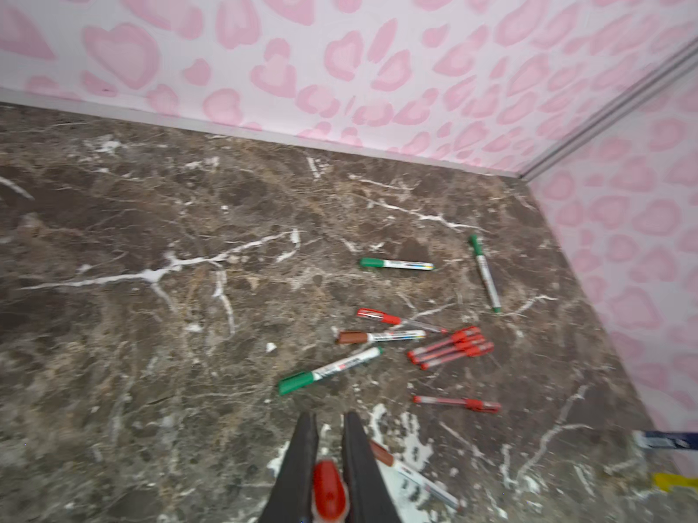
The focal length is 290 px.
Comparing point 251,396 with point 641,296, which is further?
point 641,296

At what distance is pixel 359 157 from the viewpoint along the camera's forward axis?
20.78 inches

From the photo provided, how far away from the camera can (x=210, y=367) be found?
287 millimetres

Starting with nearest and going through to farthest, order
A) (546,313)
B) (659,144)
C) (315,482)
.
(315,482) → (546,313) → (659,144)

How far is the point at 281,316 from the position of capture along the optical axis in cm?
34.3

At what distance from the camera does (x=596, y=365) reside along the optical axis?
613 millimetres

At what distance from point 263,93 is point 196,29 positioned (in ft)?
0.352

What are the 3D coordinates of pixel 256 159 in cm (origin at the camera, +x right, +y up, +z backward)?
(-13.6, 14.0, -41.9)

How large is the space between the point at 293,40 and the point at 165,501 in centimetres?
47.7

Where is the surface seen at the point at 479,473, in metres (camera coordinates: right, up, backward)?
(0.165, -0.253, -0.389)

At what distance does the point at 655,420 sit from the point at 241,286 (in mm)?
844

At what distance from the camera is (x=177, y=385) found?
0.267 metres

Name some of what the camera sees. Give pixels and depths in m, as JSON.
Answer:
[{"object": "small red pen cap", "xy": [329, 491], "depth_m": 0.076}]

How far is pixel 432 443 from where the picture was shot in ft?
1.225

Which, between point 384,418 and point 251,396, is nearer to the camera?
point 251,396

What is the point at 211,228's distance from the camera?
1.130ft

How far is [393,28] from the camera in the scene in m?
0.395

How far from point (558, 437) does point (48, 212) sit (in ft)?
2.373
